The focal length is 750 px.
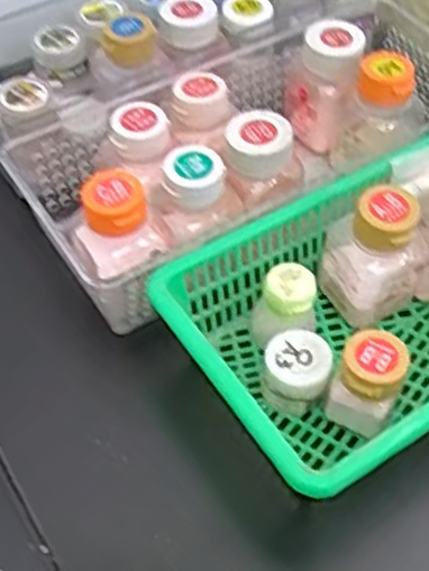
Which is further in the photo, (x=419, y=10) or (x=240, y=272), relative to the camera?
(x=419, y=10)

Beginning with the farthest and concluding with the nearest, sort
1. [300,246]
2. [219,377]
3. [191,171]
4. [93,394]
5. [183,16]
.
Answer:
[93,394] > [183,16] > [300,246] > [191,171] > [219,377]

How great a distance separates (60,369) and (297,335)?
26.5 centimetres

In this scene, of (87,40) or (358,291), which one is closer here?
(358,291)

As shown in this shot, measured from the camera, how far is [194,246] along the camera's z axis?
0.358 m

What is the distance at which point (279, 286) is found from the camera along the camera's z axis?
35.6 cm

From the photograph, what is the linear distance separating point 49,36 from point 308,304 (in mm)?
232

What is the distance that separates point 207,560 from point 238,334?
0.376ft

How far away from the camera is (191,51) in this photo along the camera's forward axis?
0.456 m

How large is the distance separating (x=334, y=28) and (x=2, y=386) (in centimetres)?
34.0

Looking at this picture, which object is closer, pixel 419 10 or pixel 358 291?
pixel 358 291

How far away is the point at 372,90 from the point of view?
0.410 meters

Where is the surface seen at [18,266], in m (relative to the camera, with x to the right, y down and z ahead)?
(-0.145, -0.014, 0.559)

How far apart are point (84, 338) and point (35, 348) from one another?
0.037 metres

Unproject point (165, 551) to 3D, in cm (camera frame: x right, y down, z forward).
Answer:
(-2.2, 11.8, 33.1)

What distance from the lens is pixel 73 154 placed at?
16.42 inches

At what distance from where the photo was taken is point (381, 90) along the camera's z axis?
0.407 meters

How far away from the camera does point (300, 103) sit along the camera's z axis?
464 millimetres

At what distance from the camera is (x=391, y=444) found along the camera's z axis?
0.981ft

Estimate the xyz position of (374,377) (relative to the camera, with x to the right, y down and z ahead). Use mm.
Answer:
(69, 40, 324)

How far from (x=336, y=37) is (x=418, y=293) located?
0.506ft

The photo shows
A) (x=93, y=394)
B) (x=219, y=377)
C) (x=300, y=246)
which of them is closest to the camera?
(x=219, y=377)

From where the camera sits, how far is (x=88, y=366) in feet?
1.864
